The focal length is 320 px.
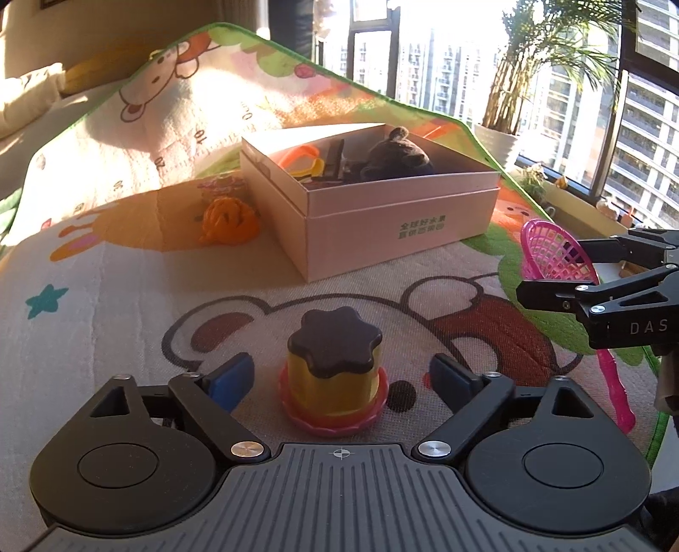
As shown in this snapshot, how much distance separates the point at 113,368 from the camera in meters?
0.15

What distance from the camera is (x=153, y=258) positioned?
0.799 feet

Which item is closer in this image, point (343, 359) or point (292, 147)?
point (343, 359)

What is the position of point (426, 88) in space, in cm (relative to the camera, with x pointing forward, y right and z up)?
(241.4, 77.9, 172.5)

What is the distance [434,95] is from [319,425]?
115.91 inches

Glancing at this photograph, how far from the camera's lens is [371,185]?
0.672ft

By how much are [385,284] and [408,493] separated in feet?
0.62

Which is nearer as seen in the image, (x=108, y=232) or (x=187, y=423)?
(x=187, y=423)

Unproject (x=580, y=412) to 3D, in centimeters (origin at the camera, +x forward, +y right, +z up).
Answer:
(6.6, 6.9, -3.8)

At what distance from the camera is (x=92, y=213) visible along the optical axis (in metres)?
0.31

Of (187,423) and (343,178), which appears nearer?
(187,423)

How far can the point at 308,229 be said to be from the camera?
0.20 meters

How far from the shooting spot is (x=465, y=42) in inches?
73.49

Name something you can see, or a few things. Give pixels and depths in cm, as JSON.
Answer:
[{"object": "upright yellow cup toy", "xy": [333, 374], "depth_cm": 12.1}]

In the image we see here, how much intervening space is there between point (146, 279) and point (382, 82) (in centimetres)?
325.1

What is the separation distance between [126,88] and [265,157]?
0.60 metres

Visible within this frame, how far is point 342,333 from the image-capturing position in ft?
0.43

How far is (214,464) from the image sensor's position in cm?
5.3
